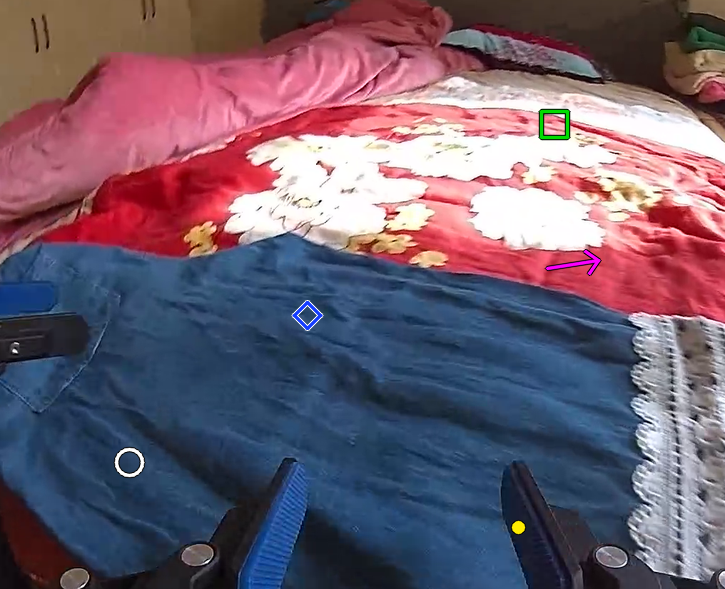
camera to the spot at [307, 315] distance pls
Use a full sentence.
The z-distance from the camera to the spot at [307, 315] is 229 mm.
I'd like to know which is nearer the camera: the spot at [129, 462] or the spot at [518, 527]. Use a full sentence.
Of the spot at [518, 527] and the spot at [129, 462], the one nearer the lens is the spot at [518, 527].
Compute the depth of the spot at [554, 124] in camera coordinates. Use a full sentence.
The camera is separated from the spot at [554, 124] by 603 mm.
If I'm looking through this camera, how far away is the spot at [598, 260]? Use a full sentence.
From the lens, the spot at [598, 260] is about 273 mm away.
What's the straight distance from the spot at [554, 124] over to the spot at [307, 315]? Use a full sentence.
Taking depth into account, the spot at [554, 124] and the spot at [307, 315] are 567 mm apart.
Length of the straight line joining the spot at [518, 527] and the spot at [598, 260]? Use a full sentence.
The segment joining the spot at [518, 527] and the spot at [598, 260] has a length of 238 mm.
